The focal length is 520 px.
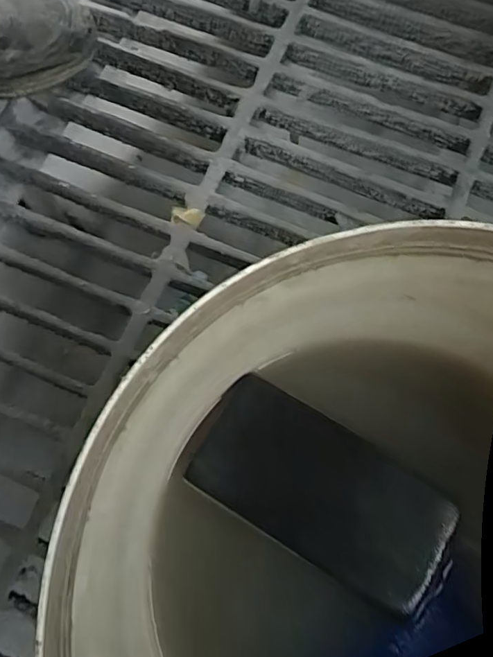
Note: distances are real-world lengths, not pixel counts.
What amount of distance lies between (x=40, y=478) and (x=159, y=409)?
0.838 ft

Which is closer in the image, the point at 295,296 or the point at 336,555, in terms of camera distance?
the point at 295,296

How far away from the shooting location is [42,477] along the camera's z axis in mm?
424

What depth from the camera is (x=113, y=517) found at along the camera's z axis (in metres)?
0.21

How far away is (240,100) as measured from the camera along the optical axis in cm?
53.1

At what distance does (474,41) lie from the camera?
56.3 cm

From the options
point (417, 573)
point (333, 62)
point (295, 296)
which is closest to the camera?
point (295, 296)

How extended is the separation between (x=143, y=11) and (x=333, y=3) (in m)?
0.21

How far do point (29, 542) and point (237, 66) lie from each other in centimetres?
50.3

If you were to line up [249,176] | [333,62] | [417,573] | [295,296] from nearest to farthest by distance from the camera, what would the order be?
[295,296] → [417,573] → [249,176] → [333,62]

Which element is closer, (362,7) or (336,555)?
(336,555)

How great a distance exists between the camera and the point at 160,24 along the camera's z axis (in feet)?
1.91

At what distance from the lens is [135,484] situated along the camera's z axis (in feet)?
0.75

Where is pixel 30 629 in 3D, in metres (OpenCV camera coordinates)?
(-0.197, 0.274, 0.478)

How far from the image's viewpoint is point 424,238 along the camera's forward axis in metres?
0.20

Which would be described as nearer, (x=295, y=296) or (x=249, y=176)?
(x=295, y=296)

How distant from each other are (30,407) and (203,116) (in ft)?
1.07

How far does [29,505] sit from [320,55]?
52.1cm

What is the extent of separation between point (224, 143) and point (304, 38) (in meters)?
0.16

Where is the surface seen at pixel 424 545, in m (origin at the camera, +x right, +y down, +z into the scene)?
(0.090, 0.110, 0.265)

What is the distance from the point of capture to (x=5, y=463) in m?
0.43

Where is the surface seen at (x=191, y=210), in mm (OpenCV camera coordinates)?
(-52, -111, 490)

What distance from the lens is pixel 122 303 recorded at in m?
0.47
